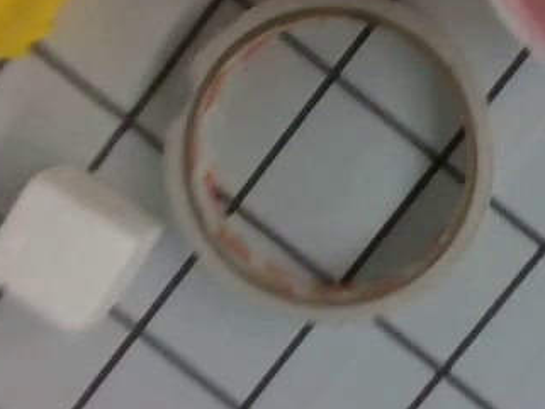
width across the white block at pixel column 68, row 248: 3.9 cm
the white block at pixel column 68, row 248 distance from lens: 29.3 cm
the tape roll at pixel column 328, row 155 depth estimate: 31.1 cm
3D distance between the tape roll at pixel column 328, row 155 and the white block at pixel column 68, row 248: 7.9 cm
